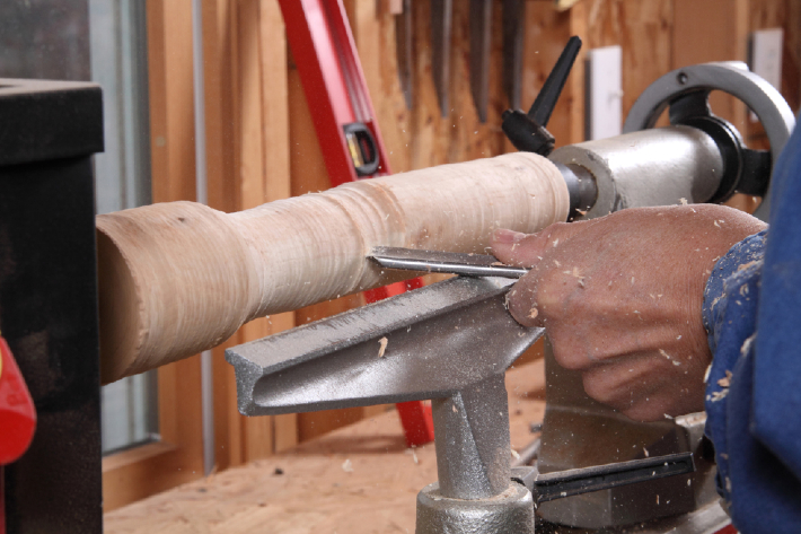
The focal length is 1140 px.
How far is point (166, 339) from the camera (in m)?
0.49
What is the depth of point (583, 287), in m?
0.57
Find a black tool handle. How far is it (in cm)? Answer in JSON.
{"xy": [540, 107], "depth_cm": 76.0}
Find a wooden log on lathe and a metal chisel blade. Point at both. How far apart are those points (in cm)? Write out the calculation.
Wooden log on lathe: pixel (293, 251), depth ≈ 54.3 cm
Metal chisel blade: pixel (443, 262), depth ≈ 57.7 cm
Offset across the image ≈ 7.3 cm
Depth offset = 57.7 − 54.3 = 3.4 cm
Straight-line distance = √(offset across the image² + depth offset²) = √(7.3² + 3.4²) = 8.1 cm
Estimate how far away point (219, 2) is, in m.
0.99
